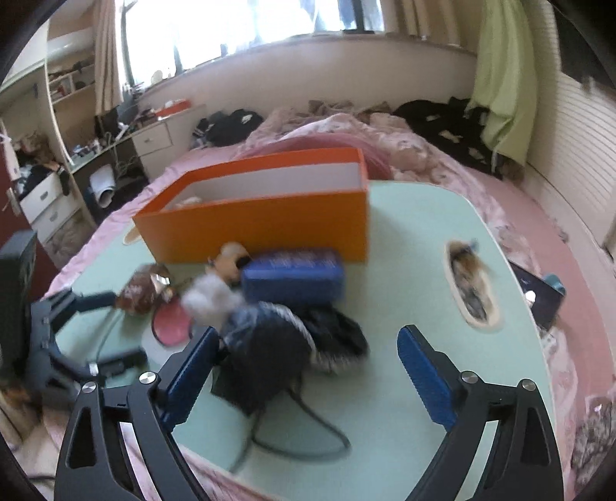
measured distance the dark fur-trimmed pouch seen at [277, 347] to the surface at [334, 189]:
22.5 cm
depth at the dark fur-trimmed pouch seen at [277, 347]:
11.2 cm
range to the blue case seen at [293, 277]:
14.7 cm
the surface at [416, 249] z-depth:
20.9 cm
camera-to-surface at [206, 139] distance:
127.1 cm
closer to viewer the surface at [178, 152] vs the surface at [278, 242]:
The surface at [278, 242]
